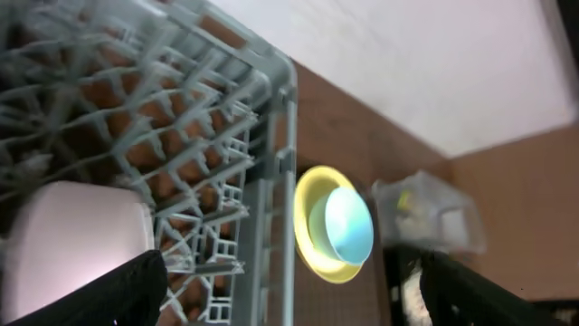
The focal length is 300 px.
Operator: Tell me how much farther the gripper must advance to line up with the grey plastic lattice dish rack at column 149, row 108. [cm]
Robot: About 25.5 cm along the axis.
Operator: Determine the left-right offset of the grey plastic lattice dish rack from the fingertips. [cm]
Robot: 16.2 cm left or so.
Operator: Please estimate the fingertips' distance from the yellow plate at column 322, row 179. [cm]
Robot: That's about 40.8 cm.
Operator: how far do the fingers have to go forward to get to the light-blue bowl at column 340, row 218
[cm]
Robot: Roughly 34.6 cm.
Operator: Give the lateral move that would center the gripper on the light-blue bowl. [cm]
Robot: About 8.4 cm right.
